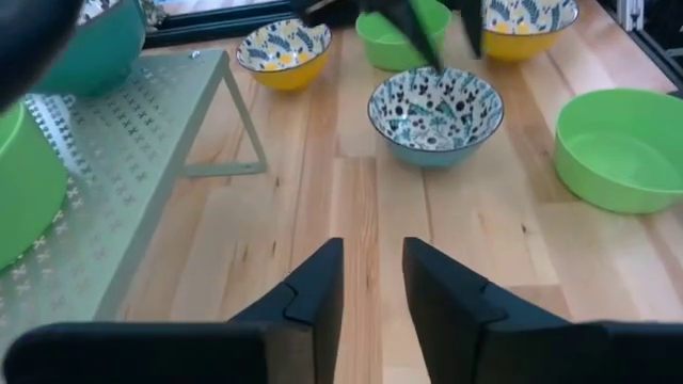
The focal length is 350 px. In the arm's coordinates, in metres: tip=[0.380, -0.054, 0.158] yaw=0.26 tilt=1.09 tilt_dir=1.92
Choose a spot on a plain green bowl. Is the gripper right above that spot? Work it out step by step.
Plain green bowl: at (620, 132)
Spot straight below the gripper: below the image
Gap right in the image: about 0.230 m
Gap up in the image: about 0.203 m
Image right, in the arm's axes = (cos(yaw), sin(yaw)) = (cos(0.26), sin(0.26)) = (0.966, 0.257)
Image up, in the arm's axes = (-sin(yaw), cos(yaw)) = (-0.257, 0.966)
Move = gap right * image right + gap up * image up = 0.230 * (0.966, 0.257) + 0.203 * (-0.257, 0.966) = (0.170, 0.255) m
New position = tip + move = (0.380, -0.054) + (0.170, 0.255) = (0.550, 0.201) m
Length of the move = sqrt(0.170^2 + 0.255^2) = 0.306 m
Lined up (within 0.02 m)? 0.306 >= 0.02, so no
